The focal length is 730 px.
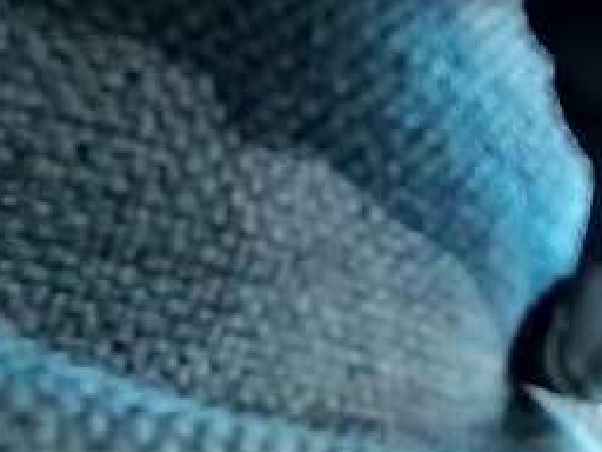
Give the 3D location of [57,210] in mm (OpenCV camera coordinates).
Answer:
(-22, -1, 73)

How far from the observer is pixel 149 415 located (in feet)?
0.23

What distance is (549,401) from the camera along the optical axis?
0.09m

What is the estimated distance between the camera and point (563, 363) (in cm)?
8.7

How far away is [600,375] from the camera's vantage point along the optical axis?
0.275 feet

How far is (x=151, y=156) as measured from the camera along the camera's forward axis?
7.4 centimetres

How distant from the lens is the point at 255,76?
0.08 metres

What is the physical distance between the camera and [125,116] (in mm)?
75

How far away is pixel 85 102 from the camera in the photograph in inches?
2.96

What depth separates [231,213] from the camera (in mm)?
74
